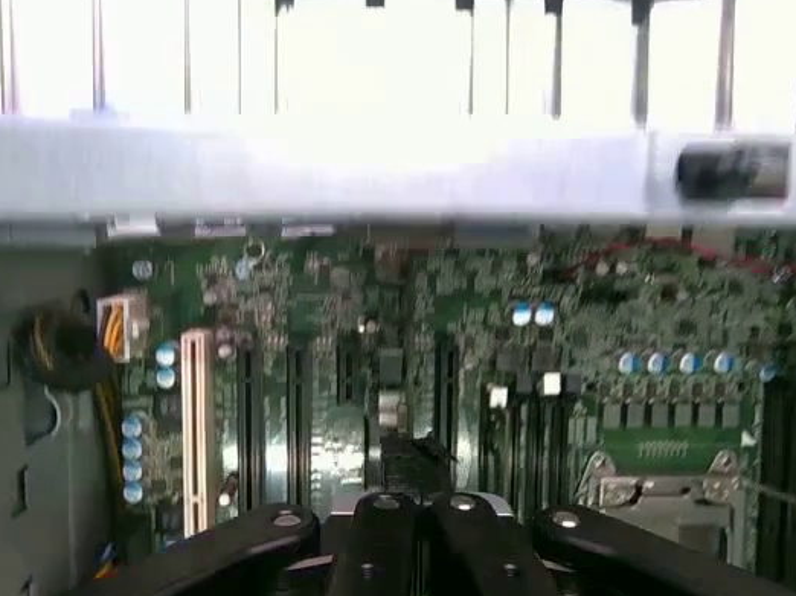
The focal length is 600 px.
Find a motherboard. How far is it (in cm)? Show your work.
Position in the image: (540, 366)
Opposite edges: (123, 379), (765, 399)
Size in the image = sqrt((765 - 123)**2 + (399 - 379)**2) = 642 px
Actual size ~ 27.4 cm
Depth = focal length * actual size / size in the image = 600 * 27.4 / 642 = 25.6 cm
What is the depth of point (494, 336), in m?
0.253
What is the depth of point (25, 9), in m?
0.256
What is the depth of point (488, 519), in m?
0.102
